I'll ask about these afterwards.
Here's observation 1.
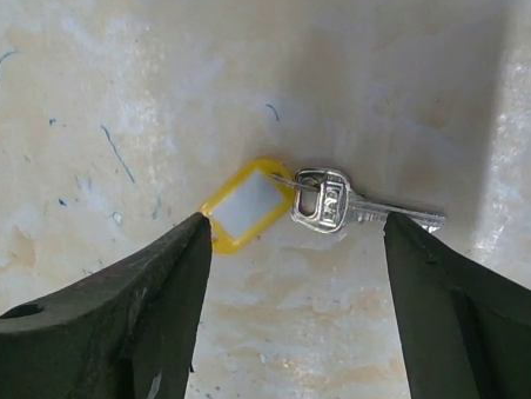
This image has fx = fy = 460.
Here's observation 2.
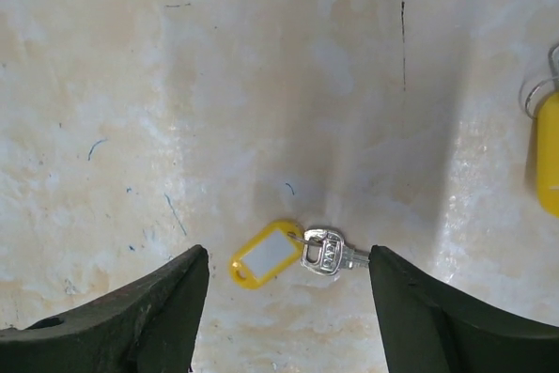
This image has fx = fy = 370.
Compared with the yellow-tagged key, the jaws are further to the right in the image.
